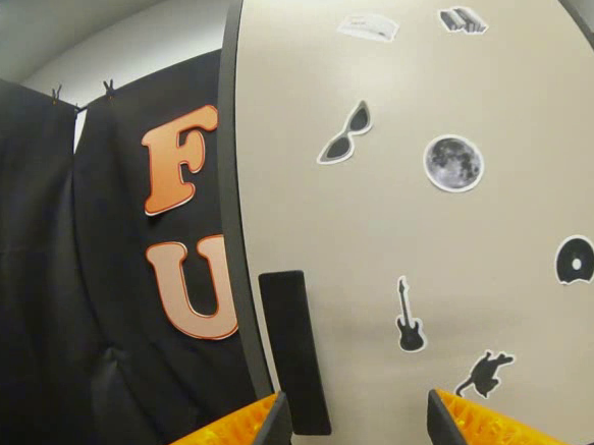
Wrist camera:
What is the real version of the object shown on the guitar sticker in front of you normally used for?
Playing music
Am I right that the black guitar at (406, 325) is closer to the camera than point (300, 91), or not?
Yes.
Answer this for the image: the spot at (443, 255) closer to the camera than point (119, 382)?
Yes.
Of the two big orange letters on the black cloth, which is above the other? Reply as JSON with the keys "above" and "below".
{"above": "F", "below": "U"}
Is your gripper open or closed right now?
Open
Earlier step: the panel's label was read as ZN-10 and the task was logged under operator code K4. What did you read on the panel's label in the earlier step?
ZN-10
